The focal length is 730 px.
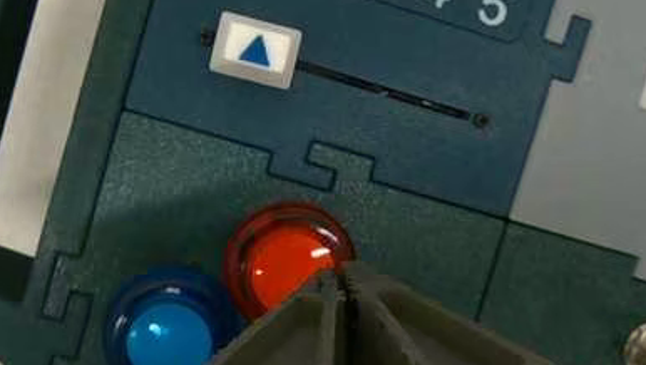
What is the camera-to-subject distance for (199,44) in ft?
0.558

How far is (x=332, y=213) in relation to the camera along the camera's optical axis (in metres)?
0.179

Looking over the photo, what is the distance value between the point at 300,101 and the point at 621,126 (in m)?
0.083

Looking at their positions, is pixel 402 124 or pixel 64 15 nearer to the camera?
pixel 402 124

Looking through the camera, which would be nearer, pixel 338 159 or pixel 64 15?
pixel 338 159

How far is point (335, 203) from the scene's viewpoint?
0.588 feet

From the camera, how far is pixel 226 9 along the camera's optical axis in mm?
170

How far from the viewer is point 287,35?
0.520 ft

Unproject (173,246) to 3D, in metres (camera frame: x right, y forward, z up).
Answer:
(-0.036, 0.175, -0.016)

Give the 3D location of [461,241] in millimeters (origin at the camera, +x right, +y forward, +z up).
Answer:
(35, 185, -15)

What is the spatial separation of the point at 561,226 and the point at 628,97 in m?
0.037

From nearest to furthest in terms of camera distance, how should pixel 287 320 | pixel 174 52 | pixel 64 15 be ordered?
1. pixel 287 320
2. pixel 174 52
3. pixel 64 15

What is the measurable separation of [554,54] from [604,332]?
7.4 cm

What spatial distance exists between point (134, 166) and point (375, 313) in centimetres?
8.4

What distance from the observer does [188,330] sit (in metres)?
0.170

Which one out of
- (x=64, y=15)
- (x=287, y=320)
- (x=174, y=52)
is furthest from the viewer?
(x=64, y=15)

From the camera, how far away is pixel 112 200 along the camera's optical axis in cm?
17.2

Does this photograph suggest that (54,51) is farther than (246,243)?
Yes

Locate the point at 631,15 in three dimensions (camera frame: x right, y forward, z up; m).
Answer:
(0.078, 0.185, 0.042)

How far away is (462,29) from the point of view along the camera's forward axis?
0.179m

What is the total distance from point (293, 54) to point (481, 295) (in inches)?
3.06

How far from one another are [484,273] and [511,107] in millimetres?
42

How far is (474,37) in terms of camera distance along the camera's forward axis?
0.589 ft
